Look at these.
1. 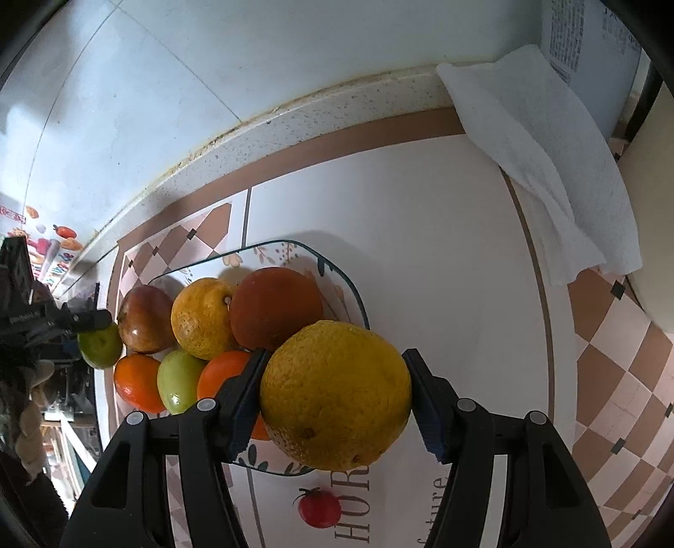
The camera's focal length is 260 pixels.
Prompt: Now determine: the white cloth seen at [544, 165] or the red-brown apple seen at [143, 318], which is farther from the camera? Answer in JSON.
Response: {"result": "red-brown apple"}

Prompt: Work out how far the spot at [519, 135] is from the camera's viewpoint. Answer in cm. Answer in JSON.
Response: {"result_cm": 12.5}

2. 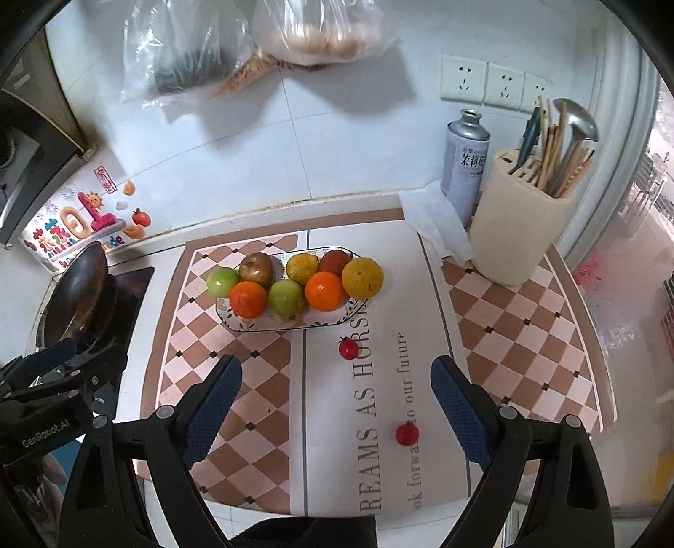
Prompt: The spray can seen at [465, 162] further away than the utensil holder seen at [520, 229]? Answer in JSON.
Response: {"result": true}

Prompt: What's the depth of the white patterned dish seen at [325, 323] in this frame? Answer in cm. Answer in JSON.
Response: {"result_cm": 39.1}

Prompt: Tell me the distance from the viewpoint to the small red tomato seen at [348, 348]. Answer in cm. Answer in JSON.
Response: {"result_cm": 36.8}

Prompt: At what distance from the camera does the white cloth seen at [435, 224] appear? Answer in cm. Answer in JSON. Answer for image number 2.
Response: {"result_cm": 47.2}

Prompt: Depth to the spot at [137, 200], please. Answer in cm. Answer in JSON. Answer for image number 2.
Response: {"result_cm": 47.4}

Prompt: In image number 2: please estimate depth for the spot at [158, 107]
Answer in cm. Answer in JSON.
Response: {"result_cm": 30.7}

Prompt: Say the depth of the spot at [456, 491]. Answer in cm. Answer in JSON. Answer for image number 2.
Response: {"result_cm": 24.3}

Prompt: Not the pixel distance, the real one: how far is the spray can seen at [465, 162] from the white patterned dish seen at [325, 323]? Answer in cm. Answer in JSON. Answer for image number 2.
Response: {"result_cm": 35.9}

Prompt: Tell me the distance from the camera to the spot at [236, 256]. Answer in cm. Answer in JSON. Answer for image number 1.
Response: {"result_cm": 18.7}

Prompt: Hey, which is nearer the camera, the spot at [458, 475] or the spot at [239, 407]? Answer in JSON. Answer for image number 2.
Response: {"result": "spot at [458, 475]"}

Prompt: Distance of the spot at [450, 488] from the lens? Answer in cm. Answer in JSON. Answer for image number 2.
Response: {"result_cm": 24.7}

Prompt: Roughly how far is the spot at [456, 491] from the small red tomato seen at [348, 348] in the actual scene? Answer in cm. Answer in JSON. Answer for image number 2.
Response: {"result_cm": 26.9}

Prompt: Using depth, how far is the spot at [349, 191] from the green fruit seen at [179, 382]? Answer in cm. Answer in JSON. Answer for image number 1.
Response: {"result_cm": 18.8}

